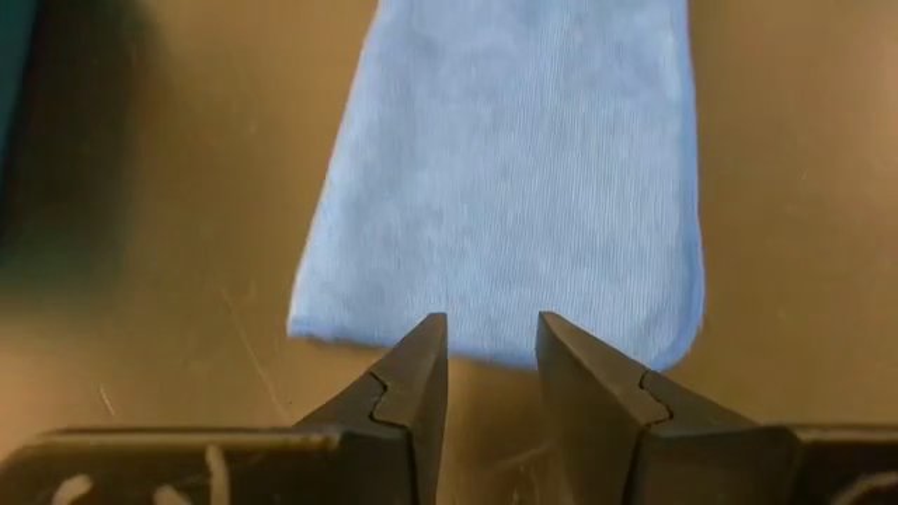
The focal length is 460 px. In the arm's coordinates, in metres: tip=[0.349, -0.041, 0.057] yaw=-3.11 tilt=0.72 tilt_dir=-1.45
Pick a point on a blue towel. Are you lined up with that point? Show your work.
Blue towel: at (510, 202)
Going straight down, the gripper lands at: (494, 367)
Offset right in the image ≈ 0.008 m
Offset up in the image ≈ 0.062 m
Image right, in the arm's axes = (cos(yaw), sin(yaw)) = (cos(-3.11), sin(-3.11)) = (-1.000, -0.032)
Image up, in the arm's axes = (-sin(yaw), cos(yaw)) = (0.032, -1.000)
Move = offset right × image right + offset up × image up = 0.008 × (-1.000, -0.032) + 0.062 × (0.032, -1.000) = (-0.006, -0.062) m
New position = tip + move = (0.349, -0.041) + (-0.006, -0.062) = (0.343, -0.103) m
Length of the move = √((-0.006)² + (-0.062)²) = 0.062 m
Lined up (within 0.02 m)? 0.062 ≥ 0.02, so no
